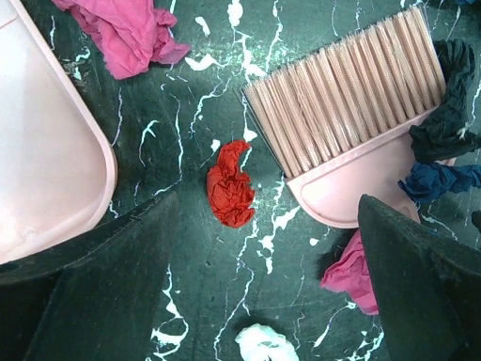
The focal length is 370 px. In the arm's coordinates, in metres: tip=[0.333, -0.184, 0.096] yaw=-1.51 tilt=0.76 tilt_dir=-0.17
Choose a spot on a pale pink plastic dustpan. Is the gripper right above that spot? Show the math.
Pale pink plastic dustpan: at (46, 155)
Where the gripper would land: (244, 173)
Offset right in the image ≈ -0.109 m
Offset up in the image ≈ 0.012 m
Image right, in the arm's axes = (cos(yaw), sin(yaw)) = (cos(-1.51), sin(-1.51)) = (0.061, -0.998)
Image up, in the arm's axes = (-sin(yaw), cos(yaw)) = (0.998, 0.061)
Move = offset right × image right + offset up × image up = -0.109 × (0.061, -0.998) + 0.012 × (0.998, 0.061) = (0.005, 0.110) m
New position = tip + move = (0.333, -0.184) + (0.005, 0.110) = (0.338, -0.074) m
Length of the move = √(0.005² + 0.110²) = 0.110 m
Lined up (within 0.02 m)? 0.110 ≥ 0.02, so no
